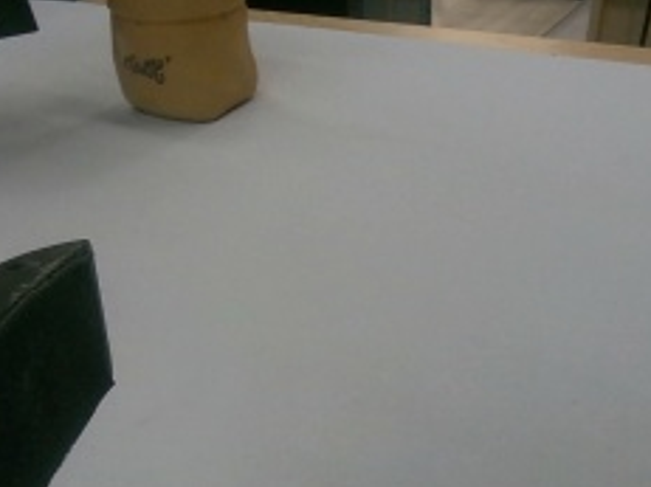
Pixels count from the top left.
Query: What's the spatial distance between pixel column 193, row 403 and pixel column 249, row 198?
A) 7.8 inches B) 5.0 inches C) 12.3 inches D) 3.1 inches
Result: B) 5.0 inches
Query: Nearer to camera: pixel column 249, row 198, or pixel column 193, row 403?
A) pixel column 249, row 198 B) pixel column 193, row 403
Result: B) pixel column 193, row 403
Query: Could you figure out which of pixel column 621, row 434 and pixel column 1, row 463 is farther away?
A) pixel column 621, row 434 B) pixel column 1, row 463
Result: A) pixel column 621, row 434
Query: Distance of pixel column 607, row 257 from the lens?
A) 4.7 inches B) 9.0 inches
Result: B) 9.0 inches
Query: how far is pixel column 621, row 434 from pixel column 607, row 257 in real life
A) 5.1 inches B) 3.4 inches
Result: B) 3.4 inches
